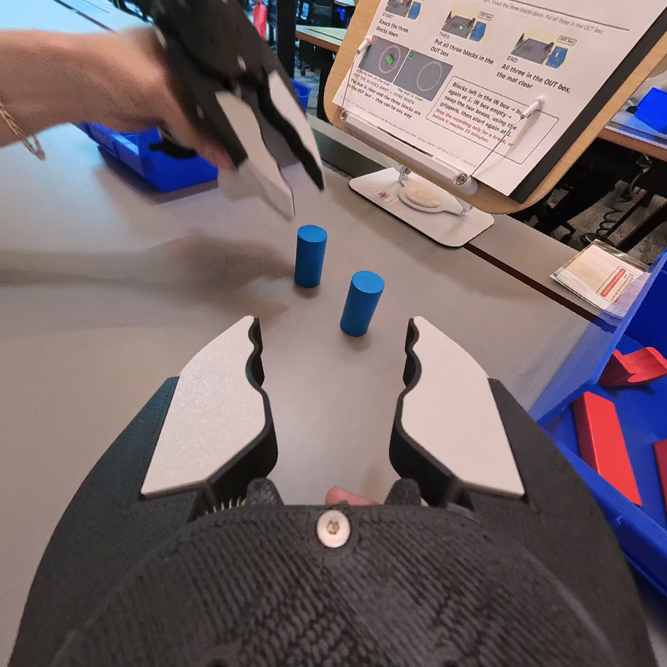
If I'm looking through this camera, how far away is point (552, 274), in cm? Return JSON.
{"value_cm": 40.3}
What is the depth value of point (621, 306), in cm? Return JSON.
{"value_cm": 25.2}
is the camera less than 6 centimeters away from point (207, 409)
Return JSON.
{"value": false}
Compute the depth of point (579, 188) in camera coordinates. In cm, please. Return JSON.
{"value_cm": 150.0}
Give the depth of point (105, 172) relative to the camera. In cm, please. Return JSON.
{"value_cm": 39.3}
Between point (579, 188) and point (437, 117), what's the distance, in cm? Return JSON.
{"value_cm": 175.6}
